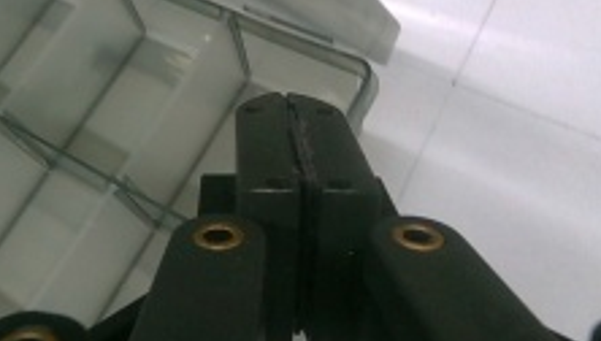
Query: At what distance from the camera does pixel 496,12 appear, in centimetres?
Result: 22.1
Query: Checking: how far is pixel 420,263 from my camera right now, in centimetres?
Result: 7.1
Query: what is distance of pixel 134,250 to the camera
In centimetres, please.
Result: 19.1
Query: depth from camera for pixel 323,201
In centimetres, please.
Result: 8.2
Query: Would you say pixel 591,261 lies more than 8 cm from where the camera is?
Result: Yes.
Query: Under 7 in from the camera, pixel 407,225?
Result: Yes.
